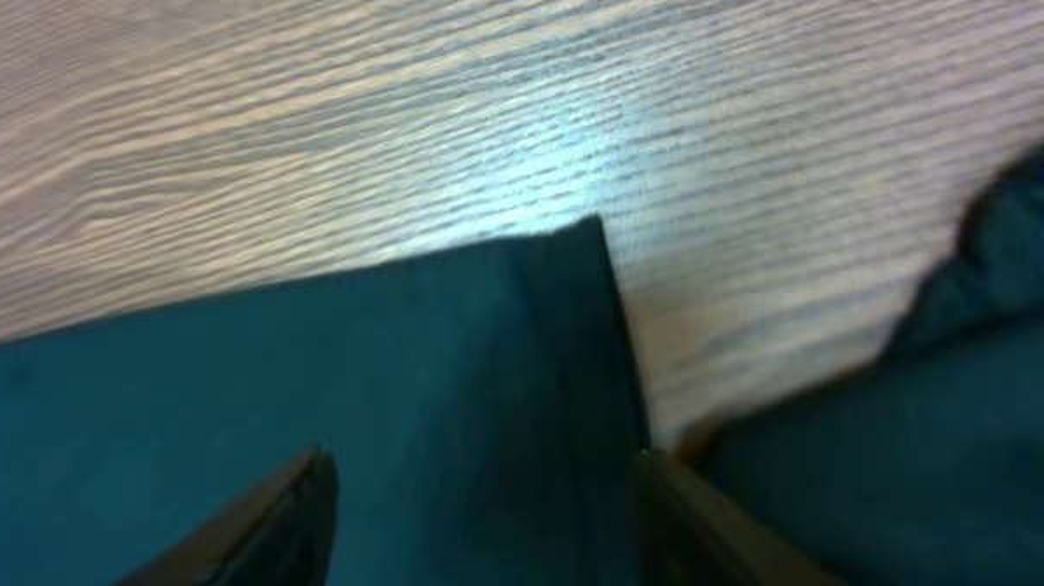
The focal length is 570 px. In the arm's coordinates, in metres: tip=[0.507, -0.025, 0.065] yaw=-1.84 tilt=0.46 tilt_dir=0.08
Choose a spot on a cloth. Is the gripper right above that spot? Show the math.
Cloth: pixel (437, 365)
Going straight down, the gripper lands at: (520, 394)
Gap right in the image ≈ -0.024 m
Gap up in the image ≈ 0.008 m
Image right, in the arm's axes = (cos(yaw), sin(yaw)) = (cos(-1.84), sin(-1.84)) = (-0.266, -0.964)
Image up, in the arm's axes = (-sin(yaw), cos(yaw)) = (0.964, -0.266)
Move = gap right × image right + gap up × image up = -0.024 × (-0.266, -0.964) + 0.008 × (0.964, -0.266) = (0.014, 0.021) m
New position = tip + move = (0.507, -0.025) + (0.014, 0.021) = (0.521, -0.004) m
Distance to move = √(0.014² + 0.021²) = 0.025 m
Lined up (within 0.02 m)? 0.025 ≥ 0.02, so no
